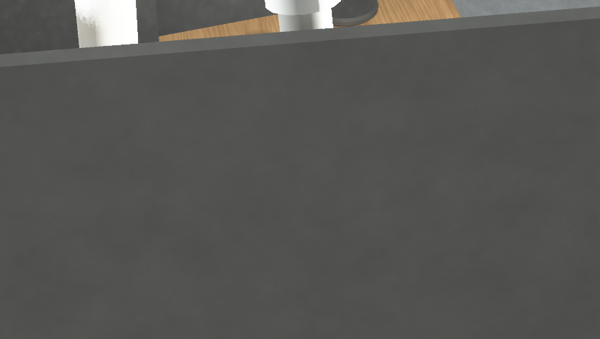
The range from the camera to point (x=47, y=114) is 96.2 cm.
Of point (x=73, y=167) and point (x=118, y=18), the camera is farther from point (x=118, y=18).
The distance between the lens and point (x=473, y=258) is 116.0 cm.
